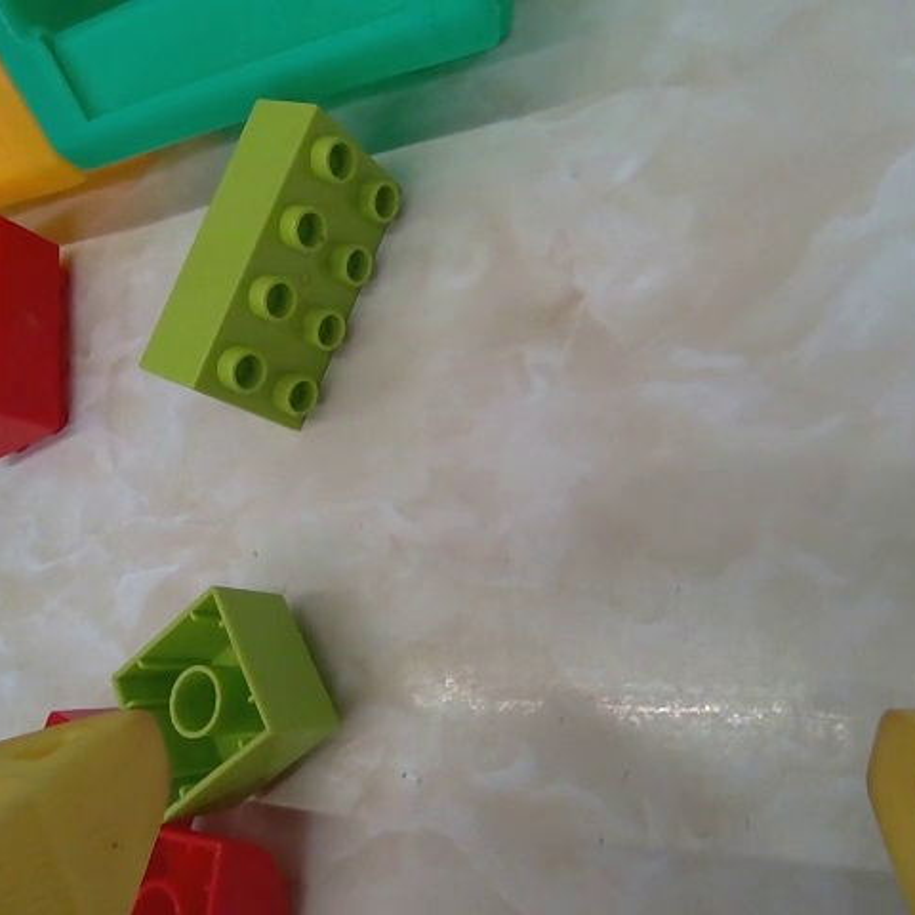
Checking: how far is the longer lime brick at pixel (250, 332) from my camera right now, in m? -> 0.15 meters.
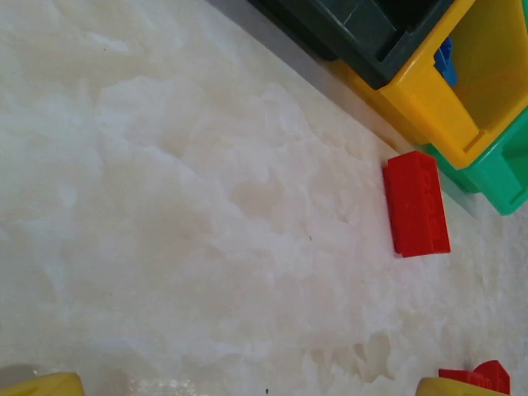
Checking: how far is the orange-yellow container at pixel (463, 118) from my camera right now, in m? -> 0.26 meters.
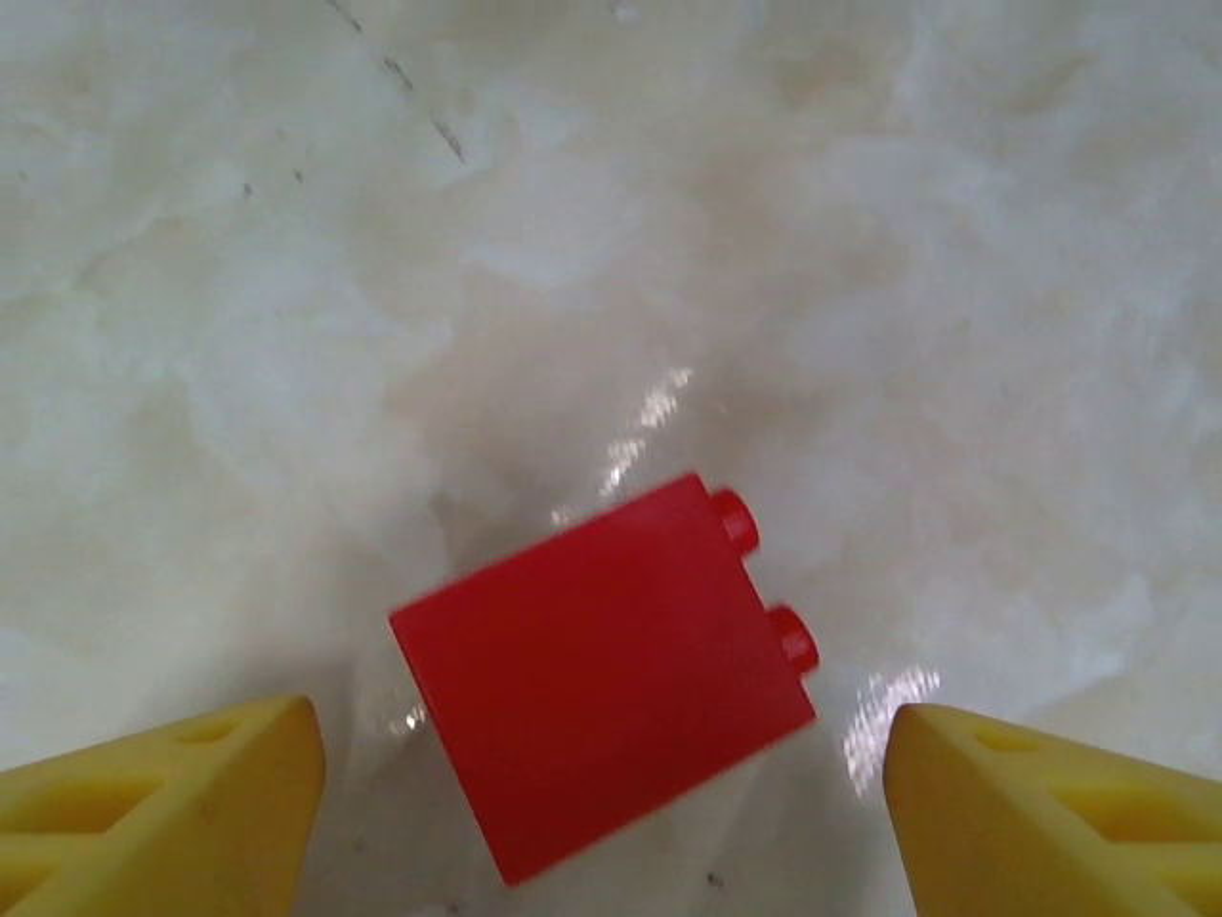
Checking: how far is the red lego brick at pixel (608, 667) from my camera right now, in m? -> 0.08 meters.
